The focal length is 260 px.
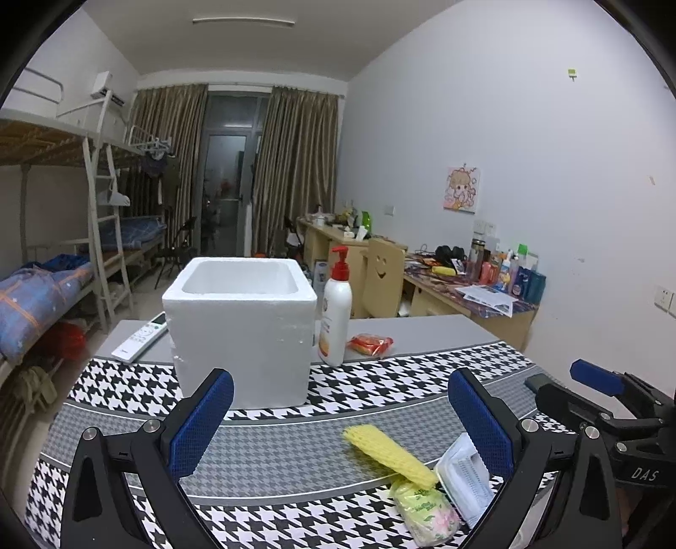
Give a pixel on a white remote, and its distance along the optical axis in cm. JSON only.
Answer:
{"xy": [142, 337], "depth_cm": 37.4}

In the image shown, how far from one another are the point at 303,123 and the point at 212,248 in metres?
2.358

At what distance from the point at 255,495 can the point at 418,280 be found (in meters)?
1.026

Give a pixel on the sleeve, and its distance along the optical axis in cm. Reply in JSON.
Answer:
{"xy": [389, 454], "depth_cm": 23.2}

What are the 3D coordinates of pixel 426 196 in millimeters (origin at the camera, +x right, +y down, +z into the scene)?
(678, -764, 1857)

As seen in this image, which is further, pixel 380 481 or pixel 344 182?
pixel 344 182

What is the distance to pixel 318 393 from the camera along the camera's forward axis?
0.370m

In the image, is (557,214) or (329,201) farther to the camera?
(329,201)

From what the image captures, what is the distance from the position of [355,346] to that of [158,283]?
2944 mm

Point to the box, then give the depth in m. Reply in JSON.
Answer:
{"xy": [243, 325], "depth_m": 0.266}

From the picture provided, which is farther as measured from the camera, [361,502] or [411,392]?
[411,392]

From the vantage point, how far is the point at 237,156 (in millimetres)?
3295

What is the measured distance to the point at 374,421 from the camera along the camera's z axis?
0.325 meters

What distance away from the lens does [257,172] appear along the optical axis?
333.7 centimetres

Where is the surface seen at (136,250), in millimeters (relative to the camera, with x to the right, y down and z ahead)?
(-2247, -478, 2203)

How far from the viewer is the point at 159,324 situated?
0.429 metres

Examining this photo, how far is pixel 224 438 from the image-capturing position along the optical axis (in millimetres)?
256

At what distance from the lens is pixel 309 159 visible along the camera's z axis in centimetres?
351.3

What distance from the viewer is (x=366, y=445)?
0.240m

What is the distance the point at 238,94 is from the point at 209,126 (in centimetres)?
65.9
